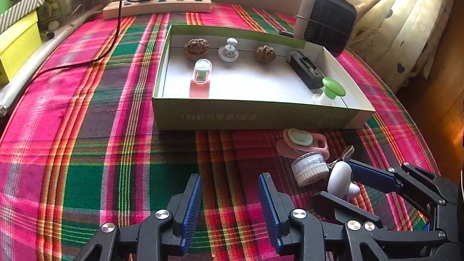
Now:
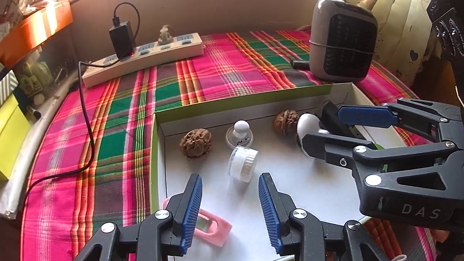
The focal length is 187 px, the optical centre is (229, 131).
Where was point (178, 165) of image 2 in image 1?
[178, 61]
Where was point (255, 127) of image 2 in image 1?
[240, 54]
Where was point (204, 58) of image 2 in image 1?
[210, 14]
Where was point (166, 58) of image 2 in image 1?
[179, 8]
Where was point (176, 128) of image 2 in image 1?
[182, 41]
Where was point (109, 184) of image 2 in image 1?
[118, 69]
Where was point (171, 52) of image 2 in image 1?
[184, 4]
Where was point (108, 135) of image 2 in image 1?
[123, 44]
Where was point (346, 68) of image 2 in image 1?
[323, 41]
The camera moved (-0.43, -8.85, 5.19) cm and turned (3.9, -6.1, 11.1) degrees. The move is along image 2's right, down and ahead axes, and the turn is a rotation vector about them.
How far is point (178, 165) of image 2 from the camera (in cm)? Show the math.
Match in image 1: (178, 61)
Lens distortion: too large to triangulate
Depth by eye ≈ 16.6 cm
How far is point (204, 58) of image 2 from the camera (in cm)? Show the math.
Match in image 1: (210, 14)
Lens distortion: too large to triangulate
Depth by eye ≈ 31.9 cm
